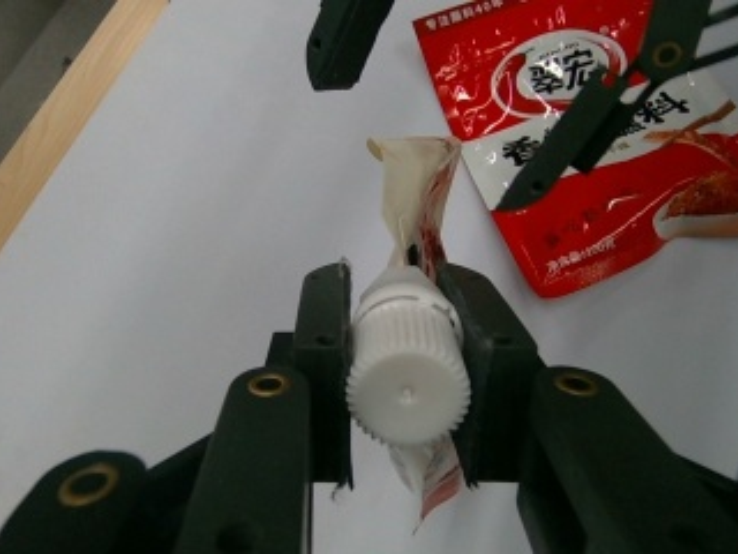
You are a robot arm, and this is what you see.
- Measure how far the surface at [467, 308] and the surface at [503, 384] are from each other.
- 1.7 centimetres
- Compute the depth of the surface at [38, 91] in camera coordinates.
- 134.9 centimetres
- For my depth test, please say which of the surface at [377, 56] and the surface at [467, 308] is the farther object.
- the surface at [377, 56]
- Depth comparison between the surface at [455, 190] and the surface at [503, 384]: which is farther?
- the surface at [455, 190]
- What depth does the camera see the surface at [522, 160] at?
- 31.1 centimetres
- how far away is the surface at [174, 206] from the camera in this shot
- 35.5 centimetres
- what is distance between the surface at [522, 160] and the surface at [38, 91]
- 152.8 centimetres
